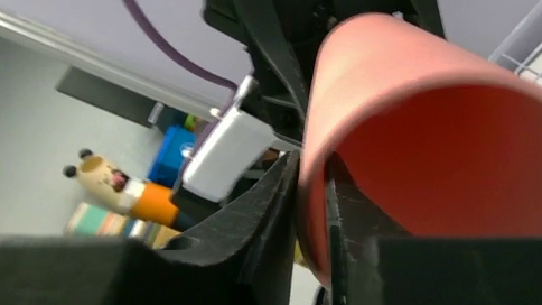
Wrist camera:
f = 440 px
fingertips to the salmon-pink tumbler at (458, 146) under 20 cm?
yes
